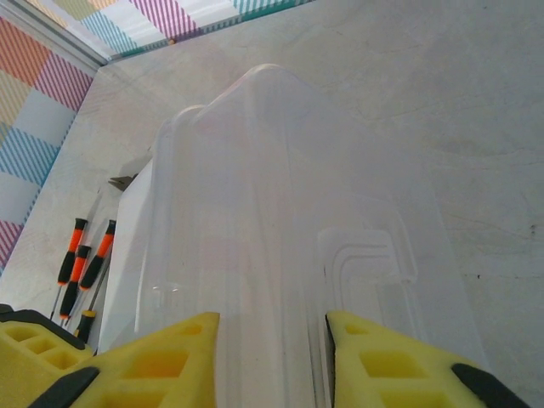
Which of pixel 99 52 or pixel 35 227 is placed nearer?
pixel 35 227

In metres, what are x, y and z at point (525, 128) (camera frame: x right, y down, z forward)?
(0.164, -0.049, 0.210)

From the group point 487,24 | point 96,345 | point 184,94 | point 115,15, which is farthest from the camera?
point 115,15

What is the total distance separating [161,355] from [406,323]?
0.529ft

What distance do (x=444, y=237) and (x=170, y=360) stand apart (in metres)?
0.197

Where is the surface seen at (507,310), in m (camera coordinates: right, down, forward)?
(0.133, 0.059, 0.184)

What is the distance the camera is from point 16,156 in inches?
25.61

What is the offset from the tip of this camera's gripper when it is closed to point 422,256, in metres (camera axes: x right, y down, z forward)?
(0.096, -0.003, 0.117)

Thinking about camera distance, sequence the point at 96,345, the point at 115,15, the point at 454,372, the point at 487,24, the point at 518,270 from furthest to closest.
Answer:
the point at 115,15, the point at 96,345, the point at 487,24, the point at 518,270, the point at 454,372

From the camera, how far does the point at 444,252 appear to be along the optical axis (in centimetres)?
21.0

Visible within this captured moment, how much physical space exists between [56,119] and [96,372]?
31.01 inches

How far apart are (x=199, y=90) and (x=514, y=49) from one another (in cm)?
34.1

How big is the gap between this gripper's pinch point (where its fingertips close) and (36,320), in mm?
130

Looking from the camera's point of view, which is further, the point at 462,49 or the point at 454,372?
the point at 462,49

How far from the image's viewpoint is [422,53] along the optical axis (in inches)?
10.66

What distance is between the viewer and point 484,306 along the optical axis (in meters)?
0.190

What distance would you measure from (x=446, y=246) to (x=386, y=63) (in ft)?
0.554

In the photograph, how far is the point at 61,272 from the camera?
18.10 inches

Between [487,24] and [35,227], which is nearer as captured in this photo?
[487,24]

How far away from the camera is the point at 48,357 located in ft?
0.444

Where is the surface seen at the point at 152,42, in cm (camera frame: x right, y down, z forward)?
(-21.0, -29.5, 60.2)

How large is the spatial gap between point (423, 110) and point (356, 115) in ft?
0.178

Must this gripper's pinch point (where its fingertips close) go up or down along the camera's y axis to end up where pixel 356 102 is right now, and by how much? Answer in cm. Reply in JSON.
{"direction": "up", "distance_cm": 12.5}

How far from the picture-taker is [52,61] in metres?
0.679

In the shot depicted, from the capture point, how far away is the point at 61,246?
51.1 centimetres

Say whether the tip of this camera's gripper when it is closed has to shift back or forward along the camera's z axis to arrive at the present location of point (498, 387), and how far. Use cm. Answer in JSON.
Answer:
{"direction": "back", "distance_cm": 3.8}

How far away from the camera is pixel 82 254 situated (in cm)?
44.9
